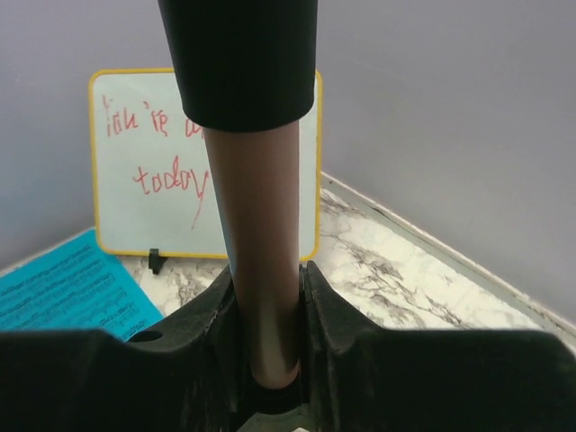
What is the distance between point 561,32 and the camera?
1.081 ft

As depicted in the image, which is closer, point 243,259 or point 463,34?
point 243,259

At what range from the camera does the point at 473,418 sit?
3.0 centimetres

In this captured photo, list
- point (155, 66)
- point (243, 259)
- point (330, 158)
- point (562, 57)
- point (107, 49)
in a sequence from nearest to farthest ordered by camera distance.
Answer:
point (243, 259) < point (562, 57) < point (107, 49) < point (155, 66) < point (330, 158)

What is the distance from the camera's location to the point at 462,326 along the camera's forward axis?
0.464m

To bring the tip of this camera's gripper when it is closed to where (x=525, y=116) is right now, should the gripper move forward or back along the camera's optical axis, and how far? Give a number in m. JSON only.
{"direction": "forward", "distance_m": 0.241}

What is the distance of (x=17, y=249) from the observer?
610mm

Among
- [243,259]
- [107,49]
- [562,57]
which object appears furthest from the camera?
[107,49]

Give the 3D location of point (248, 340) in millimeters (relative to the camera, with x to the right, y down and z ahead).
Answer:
(-10, 30, 86)

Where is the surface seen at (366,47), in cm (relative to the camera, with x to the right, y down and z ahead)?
(11.1, -25.1, 51.2)

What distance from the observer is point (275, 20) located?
0.176 feet

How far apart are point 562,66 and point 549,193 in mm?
145

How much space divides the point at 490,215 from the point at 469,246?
0.072 m

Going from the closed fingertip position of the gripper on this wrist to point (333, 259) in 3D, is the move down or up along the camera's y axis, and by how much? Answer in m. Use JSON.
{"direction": "down", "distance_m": 0.045}

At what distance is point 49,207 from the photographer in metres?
0.611

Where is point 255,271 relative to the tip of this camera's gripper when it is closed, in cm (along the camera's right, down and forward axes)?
(-0.3, -0.7, -6.3)

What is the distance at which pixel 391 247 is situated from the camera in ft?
1.871

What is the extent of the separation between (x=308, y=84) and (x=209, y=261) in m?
0.524

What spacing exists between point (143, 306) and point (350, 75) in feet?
1.556

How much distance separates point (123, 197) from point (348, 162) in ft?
1.294

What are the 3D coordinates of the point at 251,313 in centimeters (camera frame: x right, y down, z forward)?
(-1.0, 2.5, 9.1)

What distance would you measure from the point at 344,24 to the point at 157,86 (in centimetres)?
29.2

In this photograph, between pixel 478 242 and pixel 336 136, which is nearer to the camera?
pixel 478 242

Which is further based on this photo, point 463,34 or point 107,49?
point 107,49

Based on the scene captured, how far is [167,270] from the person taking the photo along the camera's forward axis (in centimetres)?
55.2

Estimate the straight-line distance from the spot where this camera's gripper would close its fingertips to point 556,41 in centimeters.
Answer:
37.2

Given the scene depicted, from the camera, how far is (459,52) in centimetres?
41.2
